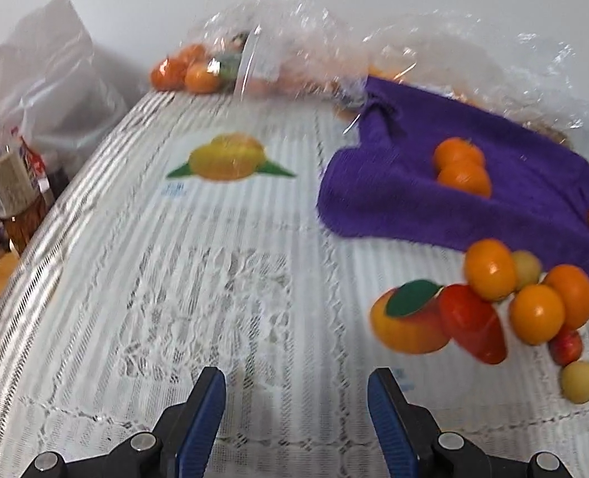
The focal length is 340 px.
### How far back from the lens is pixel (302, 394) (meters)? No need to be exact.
about 0.13 meters

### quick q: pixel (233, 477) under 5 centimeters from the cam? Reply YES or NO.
NO

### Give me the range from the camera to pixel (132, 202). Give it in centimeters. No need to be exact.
about 20 centimeters

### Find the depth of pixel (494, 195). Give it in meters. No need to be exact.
about 0.25 meters

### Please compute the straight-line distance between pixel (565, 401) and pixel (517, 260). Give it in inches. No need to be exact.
about 4 inches

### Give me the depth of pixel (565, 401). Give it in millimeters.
about 131 millimeters

